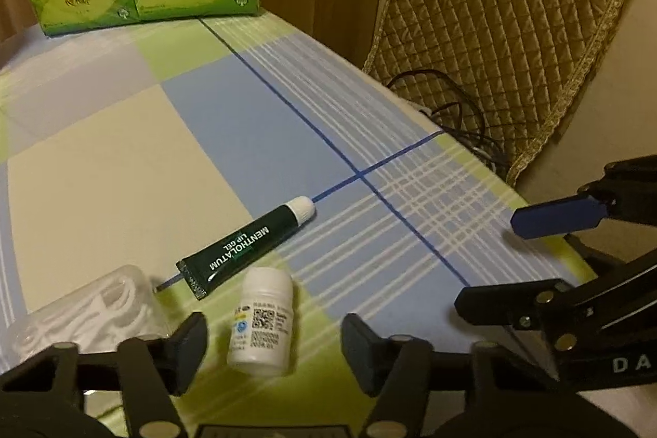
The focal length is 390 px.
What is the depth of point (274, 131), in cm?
27.1
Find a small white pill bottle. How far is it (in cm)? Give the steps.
Pixel: (262, 326)
Endpoints: (234, 317), (292, 325)
Apparent size = √((292 − 234)² + (325 − 317)²) = 59 px
Physical size ≈ 2.7 cm
Depth = focal length × physical size ÷ apparent size = 390 × 2.7 ÷ 59 = 17.8 cm
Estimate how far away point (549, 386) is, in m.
0.064
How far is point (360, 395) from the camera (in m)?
0.170
